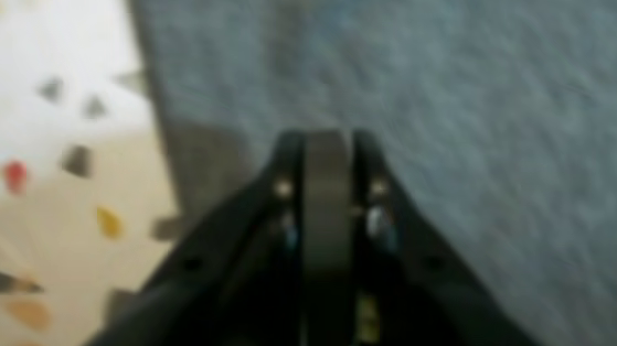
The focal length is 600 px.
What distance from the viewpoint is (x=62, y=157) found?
0.492 ft

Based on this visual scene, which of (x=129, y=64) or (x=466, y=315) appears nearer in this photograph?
(x=466, y=315)

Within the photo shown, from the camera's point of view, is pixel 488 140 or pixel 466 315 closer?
pixel 466 315

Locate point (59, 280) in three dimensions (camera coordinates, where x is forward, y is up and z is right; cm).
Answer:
(15.2, -2.7, -6.3)

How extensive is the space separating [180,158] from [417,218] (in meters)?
0.07

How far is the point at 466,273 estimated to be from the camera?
8.4 cm

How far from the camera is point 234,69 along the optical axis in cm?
14.6

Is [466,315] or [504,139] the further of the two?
[504,139]

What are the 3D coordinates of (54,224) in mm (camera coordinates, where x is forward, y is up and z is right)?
(151, -13, -63)

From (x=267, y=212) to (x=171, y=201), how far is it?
5.8 centimetres

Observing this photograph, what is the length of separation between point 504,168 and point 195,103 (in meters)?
0.08

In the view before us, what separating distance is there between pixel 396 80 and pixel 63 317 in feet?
0.34

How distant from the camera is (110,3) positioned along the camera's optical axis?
0.15 metres

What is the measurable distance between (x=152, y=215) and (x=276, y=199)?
6.0 cm

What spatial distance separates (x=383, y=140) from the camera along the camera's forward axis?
145 millimetres

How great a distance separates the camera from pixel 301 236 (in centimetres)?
10.1

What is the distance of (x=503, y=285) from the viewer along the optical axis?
0.476 feet

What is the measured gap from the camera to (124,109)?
0.15m

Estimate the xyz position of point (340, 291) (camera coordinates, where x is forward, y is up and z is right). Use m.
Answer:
(0.097, -0.019, 0.005)

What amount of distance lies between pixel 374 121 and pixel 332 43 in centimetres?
2.1

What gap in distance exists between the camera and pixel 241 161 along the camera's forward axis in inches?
5.81
